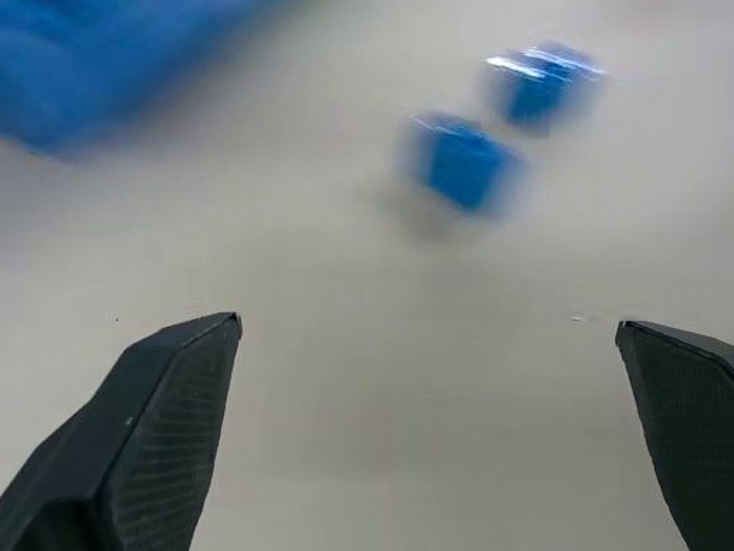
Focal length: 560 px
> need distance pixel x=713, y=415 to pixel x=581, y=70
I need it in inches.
About 7.2in.
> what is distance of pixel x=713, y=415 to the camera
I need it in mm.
Roughly 70mm from the viewpoint.
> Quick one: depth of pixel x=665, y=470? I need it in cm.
Pixel x=665, y=470 sits about 8.3cm away.
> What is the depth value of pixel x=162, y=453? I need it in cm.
About 6.7cm.
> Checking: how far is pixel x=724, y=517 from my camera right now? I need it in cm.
The camera is 6.7cm from pixel x=724, y=517.
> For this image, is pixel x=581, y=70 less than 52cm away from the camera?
yes
